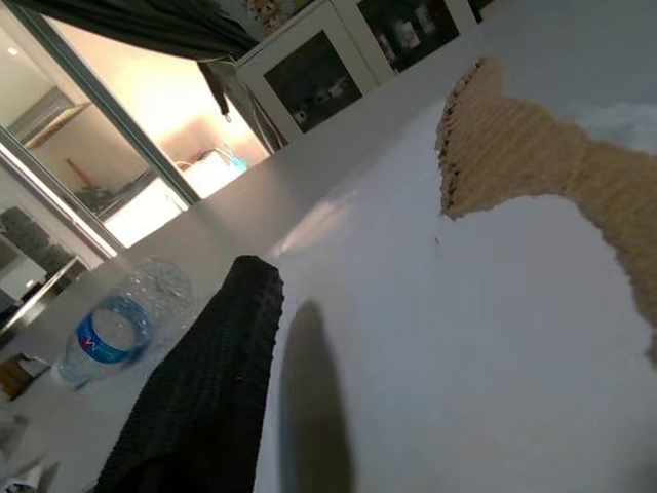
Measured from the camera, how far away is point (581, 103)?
213 millimetres

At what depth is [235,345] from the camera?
69 millimetres

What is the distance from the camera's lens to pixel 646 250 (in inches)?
2.49

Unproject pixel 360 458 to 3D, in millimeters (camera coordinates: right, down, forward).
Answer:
(7, 42, 80)

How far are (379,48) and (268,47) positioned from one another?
13.02 inches

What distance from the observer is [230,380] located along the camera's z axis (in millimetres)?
65

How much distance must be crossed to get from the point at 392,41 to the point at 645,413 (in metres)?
1.356

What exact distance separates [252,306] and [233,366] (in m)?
0.014

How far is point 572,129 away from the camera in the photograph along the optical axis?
0.265 feet

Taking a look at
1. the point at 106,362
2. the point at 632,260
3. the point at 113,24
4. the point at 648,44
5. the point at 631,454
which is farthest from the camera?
the point at 113,24

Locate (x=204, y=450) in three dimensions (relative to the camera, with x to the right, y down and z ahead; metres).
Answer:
(-0.018, 0.031, 0.061)

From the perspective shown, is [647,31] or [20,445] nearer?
[647,31]

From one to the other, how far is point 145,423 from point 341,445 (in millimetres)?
39

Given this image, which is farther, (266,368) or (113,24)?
(113,24)

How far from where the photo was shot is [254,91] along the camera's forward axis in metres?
1.283

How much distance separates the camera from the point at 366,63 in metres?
1.252

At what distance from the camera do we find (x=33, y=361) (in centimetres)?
47.5

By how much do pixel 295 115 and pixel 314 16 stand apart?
292 millimetres

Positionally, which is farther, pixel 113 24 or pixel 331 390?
pixel 113 24

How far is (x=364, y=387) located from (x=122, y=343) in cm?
28.1

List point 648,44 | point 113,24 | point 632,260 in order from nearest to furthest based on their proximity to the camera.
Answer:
point 632,260
point 648,44
point 113,24

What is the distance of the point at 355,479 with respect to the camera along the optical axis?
7.7cm

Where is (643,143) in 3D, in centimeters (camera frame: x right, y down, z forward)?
(11.9, -3.7, 15.4)
